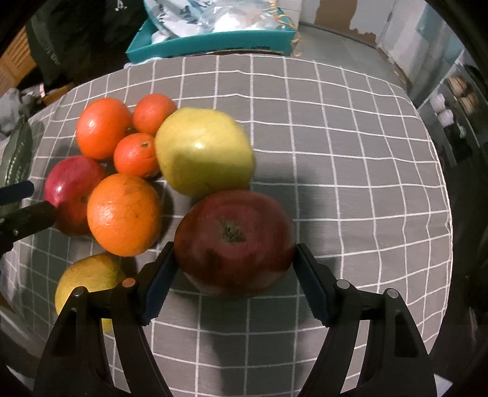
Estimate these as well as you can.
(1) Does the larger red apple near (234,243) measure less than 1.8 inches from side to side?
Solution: no
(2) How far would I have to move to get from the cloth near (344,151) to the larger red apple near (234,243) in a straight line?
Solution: About 6 inches apart.
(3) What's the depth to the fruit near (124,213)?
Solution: About 4 inches.
